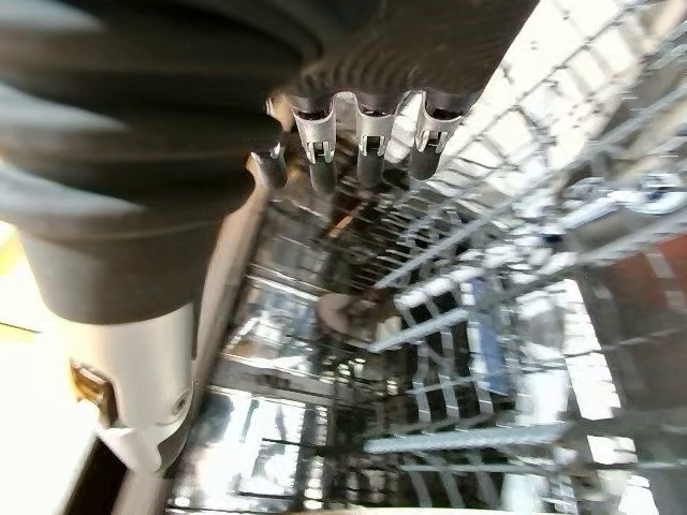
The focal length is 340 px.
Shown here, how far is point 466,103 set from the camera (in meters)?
0.104

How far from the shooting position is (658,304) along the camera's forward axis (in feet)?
0.712

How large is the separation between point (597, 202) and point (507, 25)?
0.264 meters

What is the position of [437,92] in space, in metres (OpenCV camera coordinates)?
(0.031, -0.050, 0.095)

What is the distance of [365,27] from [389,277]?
329mm

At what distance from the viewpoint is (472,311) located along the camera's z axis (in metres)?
0.260

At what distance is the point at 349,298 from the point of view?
1.506 feet

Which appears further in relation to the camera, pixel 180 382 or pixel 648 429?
pixel 648 429

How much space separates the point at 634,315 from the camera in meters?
0.226

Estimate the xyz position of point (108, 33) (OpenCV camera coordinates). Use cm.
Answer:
(-2.4, -2.7, 3.8)

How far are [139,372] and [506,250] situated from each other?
0.320 meters

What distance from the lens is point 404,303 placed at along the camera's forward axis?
0.404 meters

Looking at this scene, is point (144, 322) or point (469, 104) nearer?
point (144, 322)

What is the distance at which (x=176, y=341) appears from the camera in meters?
0.075

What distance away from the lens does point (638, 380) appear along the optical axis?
212 mm

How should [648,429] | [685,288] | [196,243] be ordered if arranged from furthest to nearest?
[685,288] > [648,429] > [196,243]

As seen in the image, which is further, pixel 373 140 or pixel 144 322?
pixel 373 140

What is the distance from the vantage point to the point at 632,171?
256 mm

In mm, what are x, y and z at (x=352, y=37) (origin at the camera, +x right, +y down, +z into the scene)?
(5, -46, 66)

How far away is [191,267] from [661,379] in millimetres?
273

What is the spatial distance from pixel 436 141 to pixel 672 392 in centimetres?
20.6

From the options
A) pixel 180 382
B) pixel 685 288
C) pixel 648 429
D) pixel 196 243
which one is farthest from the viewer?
pixel 685 288

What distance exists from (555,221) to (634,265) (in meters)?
0.067
